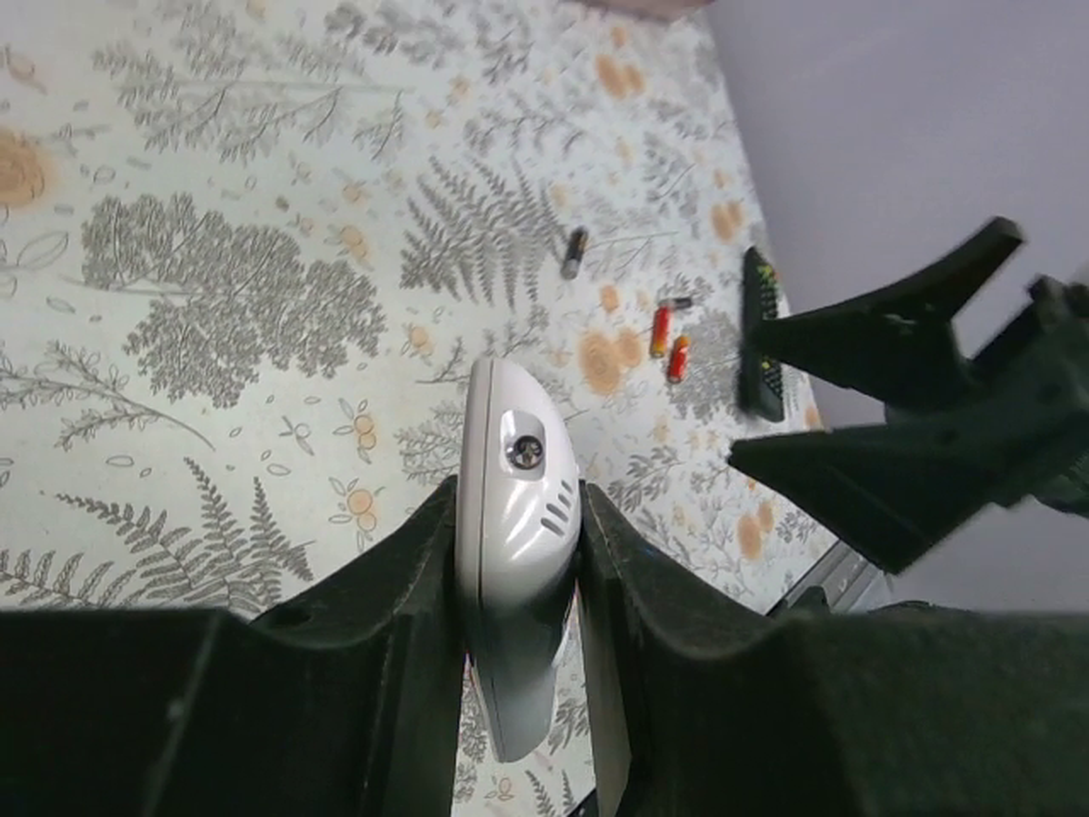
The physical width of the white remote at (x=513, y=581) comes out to 2.0 centimeters.
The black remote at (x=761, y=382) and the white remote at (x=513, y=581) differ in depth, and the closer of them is the white remote.
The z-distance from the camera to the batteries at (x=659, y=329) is 51.8 centimeters.
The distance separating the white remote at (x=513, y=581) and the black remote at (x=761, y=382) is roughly 53.3 centimeters.
